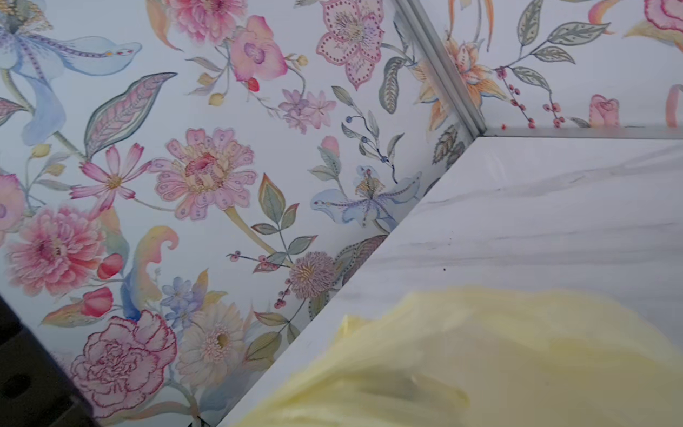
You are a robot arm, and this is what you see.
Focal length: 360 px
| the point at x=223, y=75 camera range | 59 cm |
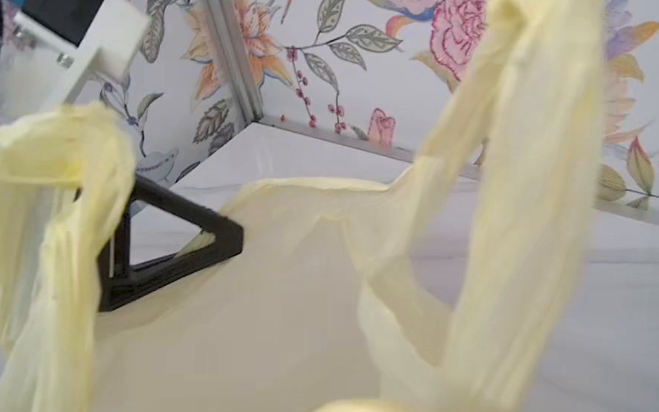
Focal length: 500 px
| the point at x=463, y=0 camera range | 61 cm |
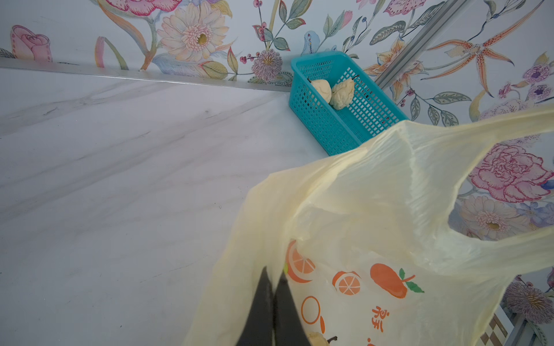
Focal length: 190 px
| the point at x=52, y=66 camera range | 34 cm |
